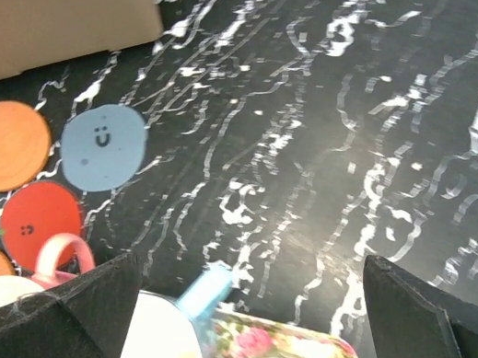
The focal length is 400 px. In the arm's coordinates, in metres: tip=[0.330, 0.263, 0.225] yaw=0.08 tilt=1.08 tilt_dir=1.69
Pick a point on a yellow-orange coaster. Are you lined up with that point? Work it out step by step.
Yellow-orange coaster: at (4, 142)
Going straight down, the gripper lands at: (274, 283)
Gap right in the picture ≈ -0.259 m
Gap up in the picture ≈ 0.137 m
Picture right, in the arm's axes = (cos(yaw), sin(yaw)) = (cos(0.08), sin(0.08)) = (0.997, 0.080)
Picture up, in the arm's axes = (-sin(yaw), cos(yaw)) = (-0.080, 0.997)
Move = gap right * picture right + gap up * picture up = -0.259 * (0.997, 0.080) + 0.137 * (-0.080, 0.997) = (-0.269, 0.116) m
Target = tip + move = (0.330, 0.263) + (-0.269, 0.116) = (0.061, 0.379) m
Distance to move = sqrt((-0.269)^2 + 0.116^2) = 0.293 m
Lined up (within 0.02 m)? 0.293 >= 0.02, so no
